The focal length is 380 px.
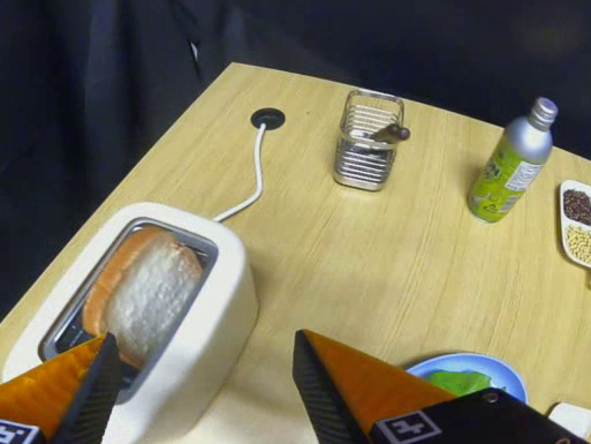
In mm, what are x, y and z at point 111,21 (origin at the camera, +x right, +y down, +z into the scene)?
(-397, -527, 671)

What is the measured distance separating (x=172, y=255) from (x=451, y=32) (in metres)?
0.636

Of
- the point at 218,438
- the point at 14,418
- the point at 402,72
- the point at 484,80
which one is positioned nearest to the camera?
the point at 14,418

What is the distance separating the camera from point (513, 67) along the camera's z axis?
546 mm

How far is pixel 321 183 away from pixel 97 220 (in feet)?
1.060

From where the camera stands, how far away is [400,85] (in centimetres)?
73.1

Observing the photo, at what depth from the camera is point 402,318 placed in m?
0.407

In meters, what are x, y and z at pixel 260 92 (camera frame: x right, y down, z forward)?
(-0.055, -0.265, 0.642)

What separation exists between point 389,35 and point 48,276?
0.758 meters

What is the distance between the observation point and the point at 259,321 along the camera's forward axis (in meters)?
0.404

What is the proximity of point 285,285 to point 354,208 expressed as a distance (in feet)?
0.490

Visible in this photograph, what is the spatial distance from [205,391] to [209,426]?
0.273 feet

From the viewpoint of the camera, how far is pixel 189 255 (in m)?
0.260

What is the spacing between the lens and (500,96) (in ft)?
2.001

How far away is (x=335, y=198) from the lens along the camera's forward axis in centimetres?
50.3

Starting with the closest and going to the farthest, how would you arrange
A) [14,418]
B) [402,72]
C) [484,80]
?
1. [14,418]
2. [484,80]
3. [402,72]

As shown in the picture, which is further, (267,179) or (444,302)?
(267,179)

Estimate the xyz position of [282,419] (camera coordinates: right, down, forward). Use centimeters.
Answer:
(0.1, 23.0, 33.8)

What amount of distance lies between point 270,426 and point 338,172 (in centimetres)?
36.2

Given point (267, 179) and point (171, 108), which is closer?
point (267, 179)

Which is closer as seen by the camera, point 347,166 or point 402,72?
point 347,166

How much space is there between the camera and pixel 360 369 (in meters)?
0.119

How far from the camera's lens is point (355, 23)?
0.659 m
